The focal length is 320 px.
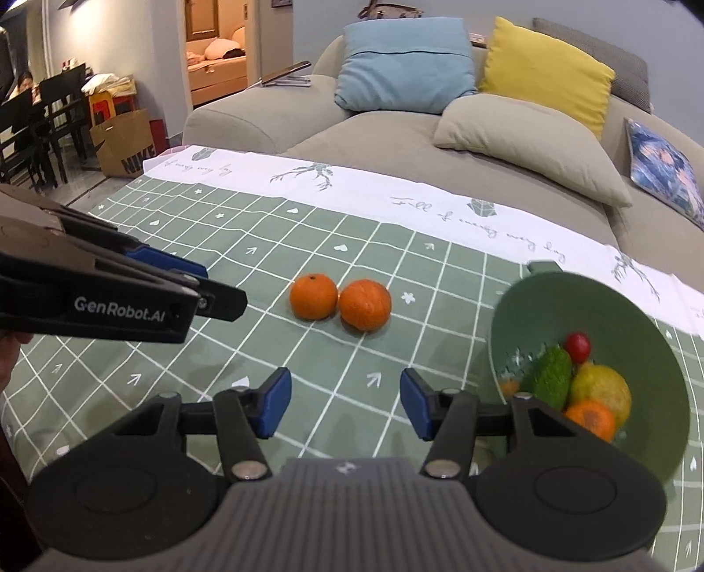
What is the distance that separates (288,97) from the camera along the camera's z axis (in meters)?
0.763

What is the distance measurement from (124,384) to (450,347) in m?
0.292

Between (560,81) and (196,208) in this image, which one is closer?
(196,208)

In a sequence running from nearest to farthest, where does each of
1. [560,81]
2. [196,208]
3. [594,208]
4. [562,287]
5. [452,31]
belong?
[562,287]
[196,208]
[594,208]
[560,81]
[452,31]

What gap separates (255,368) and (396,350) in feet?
0.389

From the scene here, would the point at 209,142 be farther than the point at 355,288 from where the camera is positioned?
Yes

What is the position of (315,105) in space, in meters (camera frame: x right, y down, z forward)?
(-0.085, -0.522, 0.794)

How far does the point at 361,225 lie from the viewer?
413 mm

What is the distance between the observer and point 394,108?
2.805 ft

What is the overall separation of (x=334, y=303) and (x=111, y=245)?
19.2 cm

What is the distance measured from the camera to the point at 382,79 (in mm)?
820

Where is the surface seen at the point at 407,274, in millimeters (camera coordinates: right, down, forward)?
(64, -23, 346)

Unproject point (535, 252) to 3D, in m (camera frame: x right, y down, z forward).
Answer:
(0.252, -0.059, 0.389)

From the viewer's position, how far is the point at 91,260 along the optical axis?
7.2cm

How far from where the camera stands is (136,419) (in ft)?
0.221

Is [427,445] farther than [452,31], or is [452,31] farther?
[452,31]

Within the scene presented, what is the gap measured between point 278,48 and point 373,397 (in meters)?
2.856

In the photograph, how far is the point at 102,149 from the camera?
1.402m

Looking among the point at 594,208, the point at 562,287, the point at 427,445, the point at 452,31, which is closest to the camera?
the point at 427,445

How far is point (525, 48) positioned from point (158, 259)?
3.718 feet

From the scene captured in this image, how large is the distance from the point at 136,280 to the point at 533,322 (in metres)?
0.280

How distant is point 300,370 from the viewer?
261mm

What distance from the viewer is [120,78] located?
56.70 inches
